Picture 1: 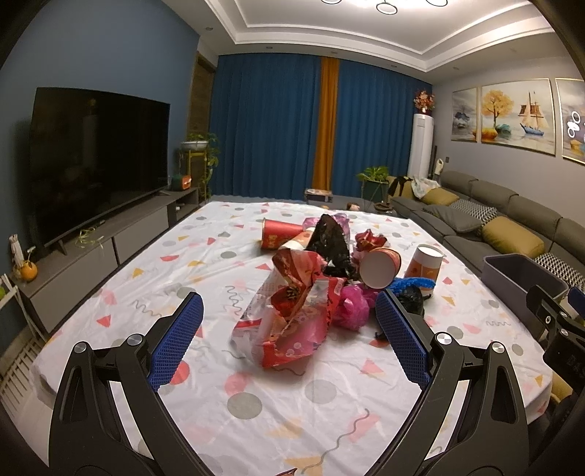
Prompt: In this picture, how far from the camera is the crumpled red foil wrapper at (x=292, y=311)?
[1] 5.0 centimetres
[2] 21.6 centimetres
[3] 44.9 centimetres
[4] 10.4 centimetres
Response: [2]

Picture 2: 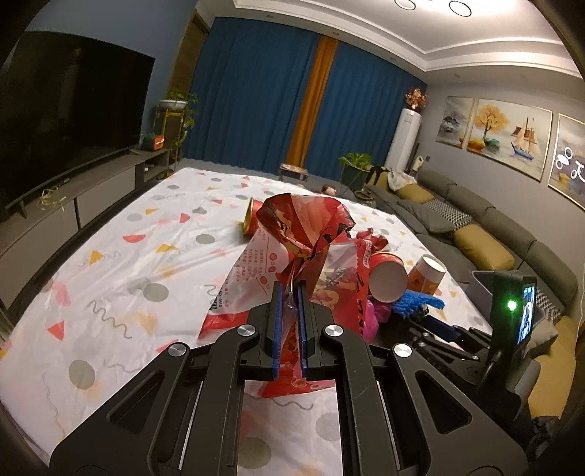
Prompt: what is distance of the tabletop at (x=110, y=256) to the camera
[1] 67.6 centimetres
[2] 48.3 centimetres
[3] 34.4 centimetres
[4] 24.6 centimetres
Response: [4]

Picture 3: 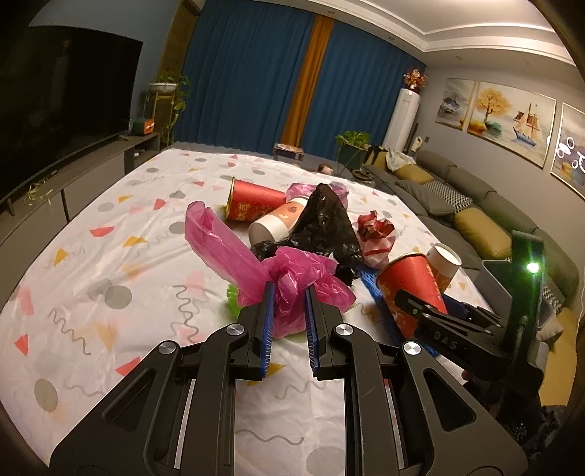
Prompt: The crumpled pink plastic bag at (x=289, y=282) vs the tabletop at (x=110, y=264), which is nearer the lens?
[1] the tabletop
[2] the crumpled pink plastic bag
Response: [2]

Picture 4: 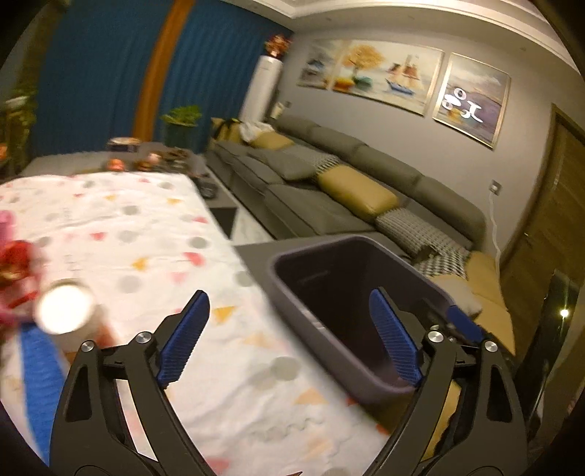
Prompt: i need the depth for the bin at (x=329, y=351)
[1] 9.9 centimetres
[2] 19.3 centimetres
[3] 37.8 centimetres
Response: [2]

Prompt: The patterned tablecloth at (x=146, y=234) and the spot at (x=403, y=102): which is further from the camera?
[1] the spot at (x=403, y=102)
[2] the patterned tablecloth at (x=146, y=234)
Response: [1]

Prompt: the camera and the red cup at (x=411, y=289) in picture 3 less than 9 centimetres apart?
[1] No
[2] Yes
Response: [1]

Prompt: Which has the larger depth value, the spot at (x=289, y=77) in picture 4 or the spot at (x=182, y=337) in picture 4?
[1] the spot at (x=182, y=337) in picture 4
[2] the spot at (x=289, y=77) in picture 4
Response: [2]

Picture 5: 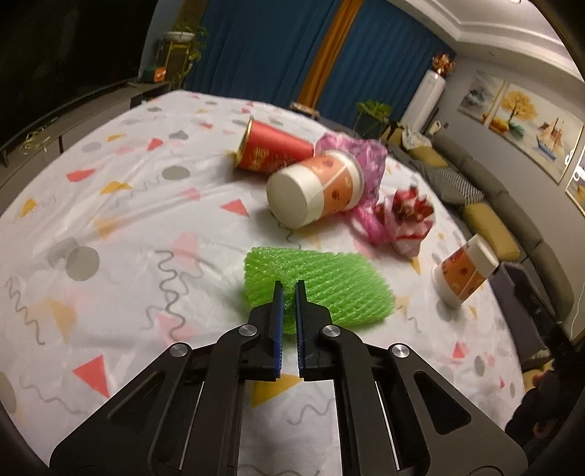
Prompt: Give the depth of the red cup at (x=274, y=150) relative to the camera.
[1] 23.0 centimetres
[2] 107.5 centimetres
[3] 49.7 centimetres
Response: [1]

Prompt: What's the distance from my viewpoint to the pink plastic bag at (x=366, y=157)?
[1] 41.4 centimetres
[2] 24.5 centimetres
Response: [2]

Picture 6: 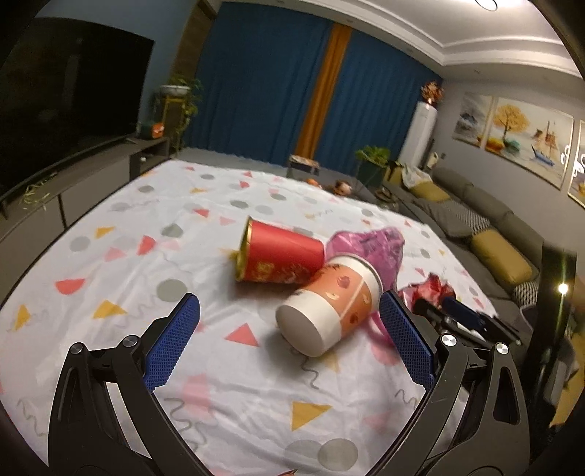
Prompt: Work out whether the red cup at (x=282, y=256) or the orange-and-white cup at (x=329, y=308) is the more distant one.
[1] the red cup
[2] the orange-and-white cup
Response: [1]

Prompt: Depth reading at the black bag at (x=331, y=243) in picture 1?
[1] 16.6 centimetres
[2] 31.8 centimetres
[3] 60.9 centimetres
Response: [2]

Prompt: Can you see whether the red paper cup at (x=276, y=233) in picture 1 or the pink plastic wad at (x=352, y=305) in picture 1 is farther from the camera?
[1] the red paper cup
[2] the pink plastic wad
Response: [1]

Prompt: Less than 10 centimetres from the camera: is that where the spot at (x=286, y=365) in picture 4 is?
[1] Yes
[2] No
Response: [2]

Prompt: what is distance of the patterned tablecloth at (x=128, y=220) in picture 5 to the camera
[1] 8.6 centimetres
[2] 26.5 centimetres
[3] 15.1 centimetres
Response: [3]

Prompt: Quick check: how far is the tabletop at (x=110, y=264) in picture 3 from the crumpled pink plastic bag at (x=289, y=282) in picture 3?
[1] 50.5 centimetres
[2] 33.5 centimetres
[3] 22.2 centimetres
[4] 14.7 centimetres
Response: [3]

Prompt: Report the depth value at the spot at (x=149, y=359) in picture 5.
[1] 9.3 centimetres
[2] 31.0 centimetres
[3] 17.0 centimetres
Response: [1]

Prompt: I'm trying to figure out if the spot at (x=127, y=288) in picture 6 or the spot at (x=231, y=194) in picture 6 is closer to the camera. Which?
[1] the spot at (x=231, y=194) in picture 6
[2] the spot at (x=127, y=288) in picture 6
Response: [2]

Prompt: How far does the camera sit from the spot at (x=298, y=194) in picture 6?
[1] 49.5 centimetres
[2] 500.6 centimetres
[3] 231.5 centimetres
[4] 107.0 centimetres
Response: [1]

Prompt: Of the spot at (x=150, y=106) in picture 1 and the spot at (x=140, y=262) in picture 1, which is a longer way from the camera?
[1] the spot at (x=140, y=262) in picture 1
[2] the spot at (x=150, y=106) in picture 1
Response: [2]

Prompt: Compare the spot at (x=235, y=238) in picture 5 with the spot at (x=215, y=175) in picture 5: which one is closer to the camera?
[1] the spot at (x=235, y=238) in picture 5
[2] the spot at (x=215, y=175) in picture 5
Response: [1]

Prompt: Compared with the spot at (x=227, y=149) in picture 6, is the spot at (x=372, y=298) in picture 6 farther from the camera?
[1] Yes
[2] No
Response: [2]

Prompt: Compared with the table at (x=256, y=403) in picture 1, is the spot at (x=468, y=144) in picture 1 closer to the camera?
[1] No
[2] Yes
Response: [1]

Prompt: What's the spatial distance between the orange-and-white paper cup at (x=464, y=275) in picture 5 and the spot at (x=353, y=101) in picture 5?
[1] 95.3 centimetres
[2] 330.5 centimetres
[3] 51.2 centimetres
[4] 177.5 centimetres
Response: [2]

